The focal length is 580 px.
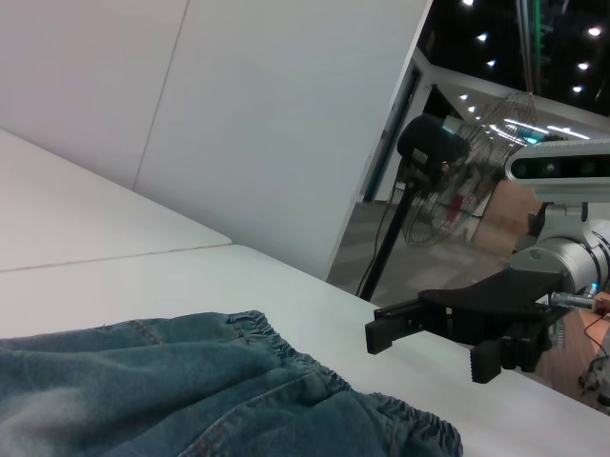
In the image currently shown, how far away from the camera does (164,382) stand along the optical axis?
37.2 cm

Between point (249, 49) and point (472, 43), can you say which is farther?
point (472, 43)

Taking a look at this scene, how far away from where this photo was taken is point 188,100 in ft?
3.28

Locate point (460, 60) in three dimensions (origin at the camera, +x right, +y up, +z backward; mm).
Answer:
(1454, 1541, -5254)

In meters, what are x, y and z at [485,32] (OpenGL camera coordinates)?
(1.642, 1.754, -5.157)

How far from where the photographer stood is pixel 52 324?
1.514 ft

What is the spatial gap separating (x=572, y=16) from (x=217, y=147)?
4663 mm

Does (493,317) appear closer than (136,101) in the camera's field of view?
Yes

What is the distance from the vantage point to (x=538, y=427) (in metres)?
0.60

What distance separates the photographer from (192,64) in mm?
993

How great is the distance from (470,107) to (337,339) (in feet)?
16.90

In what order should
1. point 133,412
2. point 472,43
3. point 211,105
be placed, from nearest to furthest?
point 133,412 → point 211,105 → point 472,43

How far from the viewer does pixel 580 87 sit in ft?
16.82

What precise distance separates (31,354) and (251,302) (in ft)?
1.05

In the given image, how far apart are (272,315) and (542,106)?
528.0cm

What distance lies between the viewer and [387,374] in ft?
1.96

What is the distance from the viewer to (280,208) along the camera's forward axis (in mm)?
948

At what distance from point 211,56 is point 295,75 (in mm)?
157

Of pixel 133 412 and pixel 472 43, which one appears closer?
pixel 133 412

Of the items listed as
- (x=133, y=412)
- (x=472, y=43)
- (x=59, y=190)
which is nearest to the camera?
(x=133, y=412)

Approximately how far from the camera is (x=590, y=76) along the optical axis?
507.7 centimetres

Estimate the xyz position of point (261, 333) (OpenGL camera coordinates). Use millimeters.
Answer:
(-34, -93, -525)

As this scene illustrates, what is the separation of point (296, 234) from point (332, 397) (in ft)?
1.74
